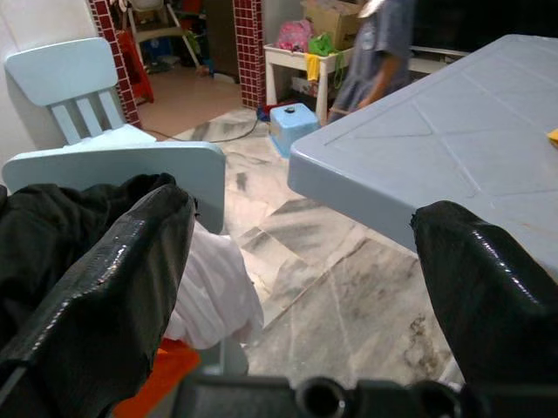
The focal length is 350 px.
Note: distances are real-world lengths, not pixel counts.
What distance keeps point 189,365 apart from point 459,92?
502mm

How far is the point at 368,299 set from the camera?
115.4 centimetres

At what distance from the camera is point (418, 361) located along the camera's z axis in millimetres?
976

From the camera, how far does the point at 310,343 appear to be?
3.384ft

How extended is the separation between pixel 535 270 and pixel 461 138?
0.344m

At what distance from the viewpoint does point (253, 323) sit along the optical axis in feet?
1.597

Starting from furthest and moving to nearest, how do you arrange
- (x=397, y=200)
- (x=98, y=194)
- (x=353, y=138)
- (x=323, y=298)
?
(x=323, y=298) → (x=98, y=194) → (x=353, y=138) → (x=397, y=200)

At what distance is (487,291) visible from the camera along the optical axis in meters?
0.068

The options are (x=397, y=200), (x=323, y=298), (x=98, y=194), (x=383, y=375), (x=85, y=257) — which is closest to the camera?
(x=85, y=257)

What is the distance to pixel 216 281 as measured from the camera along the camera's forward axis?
430 mm

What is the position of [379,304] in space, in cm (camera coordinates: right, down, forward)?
(32.1, 30.8, 113.4)

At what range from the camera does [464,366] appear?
0.250 ft

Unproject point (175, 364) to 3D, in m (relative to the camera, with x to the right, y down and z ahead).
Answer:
(-0.119, 0.182, 0.413)

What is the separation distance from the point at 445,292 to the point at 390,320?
1096 mm

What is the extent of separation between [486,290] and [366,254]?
1288 millimetres

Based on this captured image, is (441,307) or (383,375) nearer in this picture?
(441,307)

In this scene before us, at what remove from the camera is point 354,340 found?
103.6cm

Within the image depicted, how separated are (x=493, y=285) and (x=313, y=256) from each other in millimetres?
1263

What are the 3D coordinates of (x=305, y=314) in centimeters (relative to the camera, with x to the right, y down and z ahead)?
(8.3, 33.4, 111.1)

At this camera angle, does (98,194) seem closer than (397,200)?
No

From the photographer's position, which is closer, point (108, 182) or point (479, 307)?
point (479, 307)

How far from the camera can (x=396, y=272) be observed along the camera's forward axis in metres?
1.239

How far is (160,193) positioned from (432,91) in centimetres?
49.5
